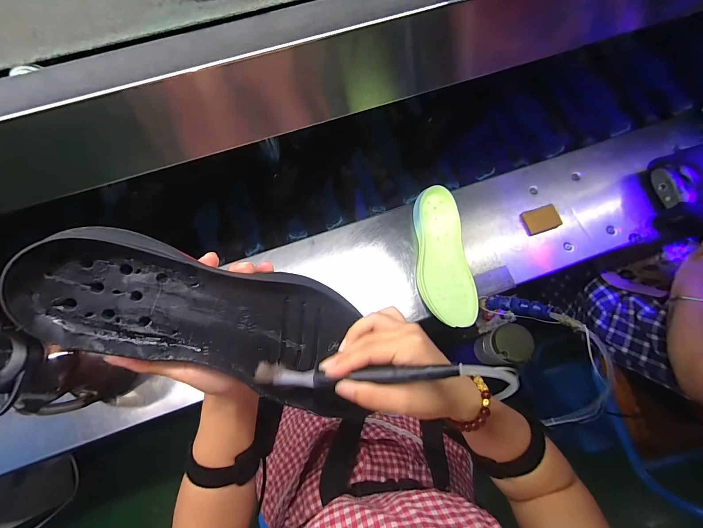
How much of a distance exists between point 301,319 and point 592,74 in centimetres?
114.1

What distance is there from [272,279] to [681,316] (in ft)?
2.620

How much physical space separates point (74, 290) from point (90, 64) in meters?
0.180

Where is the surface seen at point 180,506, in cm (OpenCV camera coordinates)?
(-17.2, 24.3, 31.2)

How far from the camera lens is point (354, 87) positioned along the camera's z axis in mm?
683

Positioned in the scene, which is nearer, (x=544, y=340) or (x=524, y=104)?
(x=524, y=104)

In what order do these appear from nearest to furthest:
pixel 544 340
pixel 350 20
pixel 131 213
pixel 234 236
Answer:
pixel 350 20 → pixel 131 213 → pixel 234 236 → pixel 544 340

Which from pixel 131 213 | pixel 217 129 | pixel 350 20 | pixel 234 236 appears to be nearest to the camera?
pixel 350 20

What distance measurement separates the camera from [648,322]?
0.685m

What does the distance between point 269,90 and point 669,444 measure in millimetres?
1287

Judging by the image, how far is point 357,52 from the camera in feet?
2.096

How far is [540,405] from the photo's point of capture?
1186mm

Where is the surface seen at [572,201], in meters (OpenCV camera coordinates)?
(0.486, -0.138, 0.684)

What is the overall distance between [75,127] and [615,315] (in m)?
1.192

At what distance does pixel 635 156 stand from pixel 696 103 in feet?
1.096

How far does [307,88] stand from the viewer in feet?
2.215

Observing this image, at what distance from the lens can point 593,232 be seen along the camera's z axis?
0.670 meters

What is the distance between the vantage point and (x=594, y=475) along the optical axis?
50.28 inches

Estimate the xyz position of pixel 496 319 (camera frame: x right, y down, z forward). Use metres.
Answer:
(0.311, 0.119, 0.665)

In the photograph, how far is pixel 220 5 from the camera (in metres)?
0.274

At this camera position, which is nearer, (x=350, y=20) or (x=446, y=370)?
(x=446, y=370)

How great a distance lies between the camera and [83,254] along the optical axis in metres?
0.225

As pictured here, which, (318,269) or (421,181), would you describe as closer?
(318,269)
